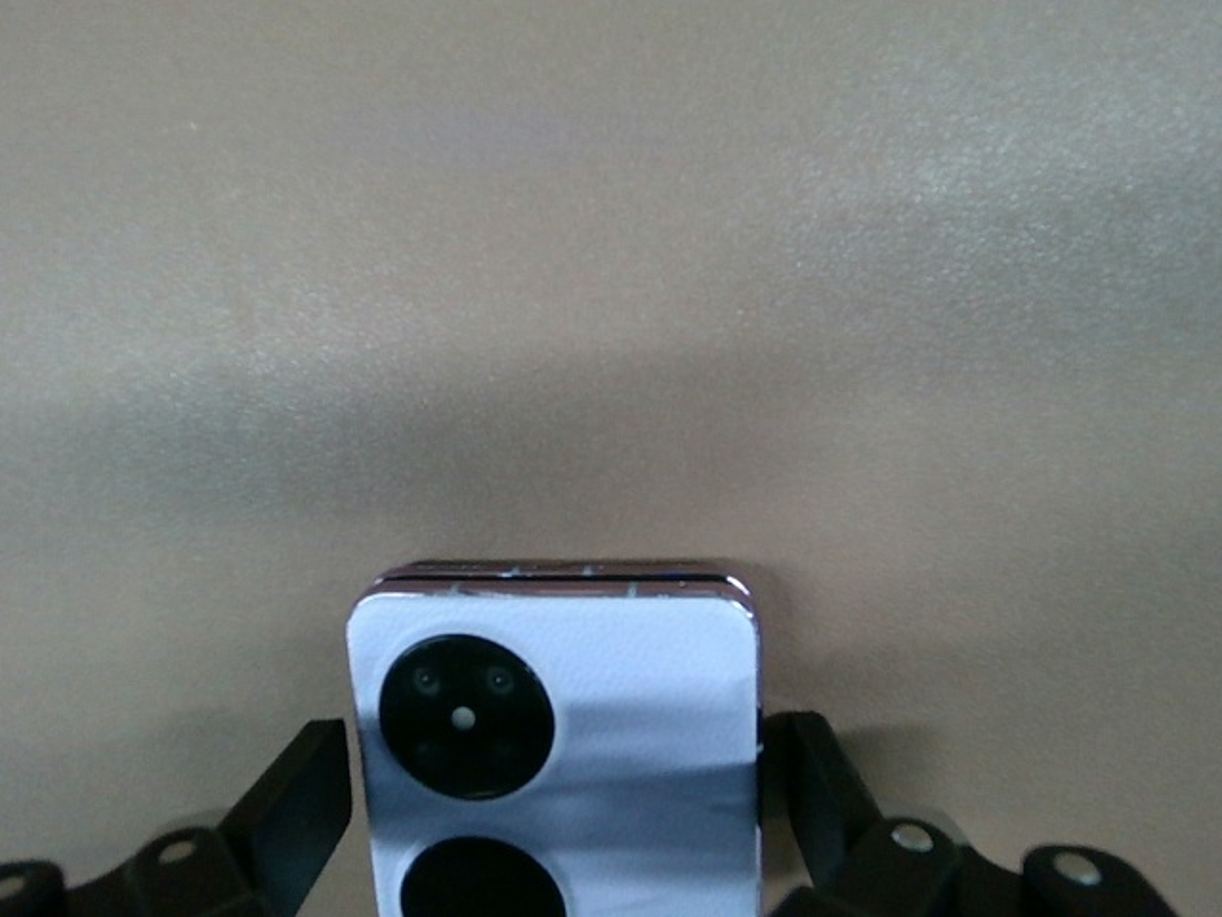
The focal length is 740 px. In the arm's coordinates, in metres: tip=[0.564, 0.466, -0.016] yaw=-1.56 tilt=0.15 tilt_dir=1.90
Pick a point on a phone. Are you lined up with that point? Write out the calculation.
Phone: pixel (556, 747)
Going straight down, the gripper lands at: (567, 730)
Offset right in the picture ≈ 0.005 m
Offset up in the picture ≈ 0.016 m, ignoring height (the point only appears below the landing spot because of the viewpoint)
Picture right, in the arm's axes = (cos(yaw), sin(yaw)) = (cos(-1.56), sin(-1.56)) = (0.011, -1.000)
Picture up, in the arm's axes = (-sin(yaw), cos(yaw)) = (1.000, 0.011)
Move = offset right · picture right + offset up · picture up = 0.005 · (0.011, -1.000) + 0.016 · (1.000, 0.011) = (0.016, -0.005) m
Goal = tip + move = (0.564, 0.466) + (0.016, -0.005) = (0.580, 0.461) m
Length of the move = √(0.016² + (-0.005)²) = 0.017 m
Lined up (within 0.02 m)? 0.017 < 0.02, so yes
